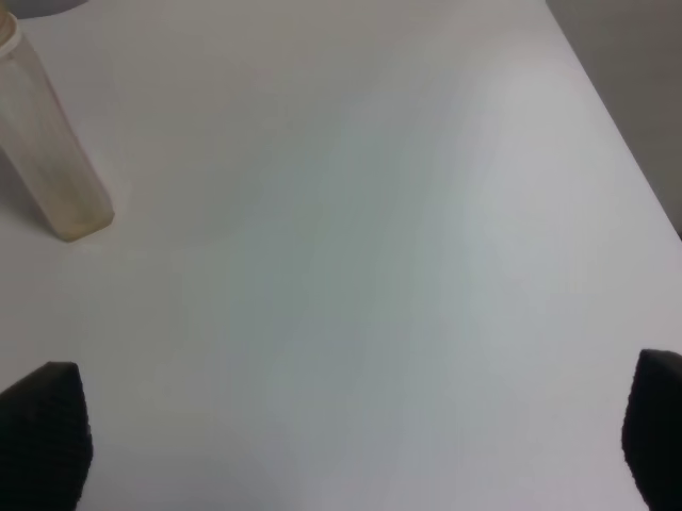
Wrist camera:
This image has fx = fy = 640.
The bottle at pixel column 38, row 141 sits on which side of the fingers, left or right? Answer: Should be left.
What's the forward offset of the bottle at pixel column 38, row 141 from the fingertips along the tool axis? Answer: Around 337 millimeters forward.
